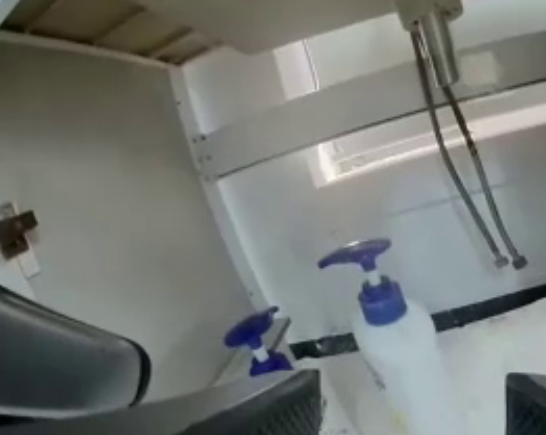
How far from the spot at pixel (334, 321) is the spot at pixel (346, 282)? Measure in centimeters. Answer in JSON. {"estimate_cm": 10.6}
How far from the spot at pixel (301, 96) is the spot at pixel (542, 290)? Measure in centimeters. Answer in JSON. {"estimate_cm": 62.2}
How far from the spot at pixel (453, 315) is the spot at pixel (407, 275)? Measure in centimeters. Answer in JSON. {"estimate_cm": 13.8}
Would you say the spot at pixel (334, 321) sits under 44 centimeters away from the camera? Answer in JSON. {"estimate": false}
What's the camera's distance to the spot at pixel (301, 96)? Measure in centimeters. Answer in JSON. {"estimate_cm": 53.7}
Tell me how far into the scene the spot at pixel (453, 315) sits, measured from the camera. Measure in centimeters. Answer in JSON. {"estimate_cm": 57.2}
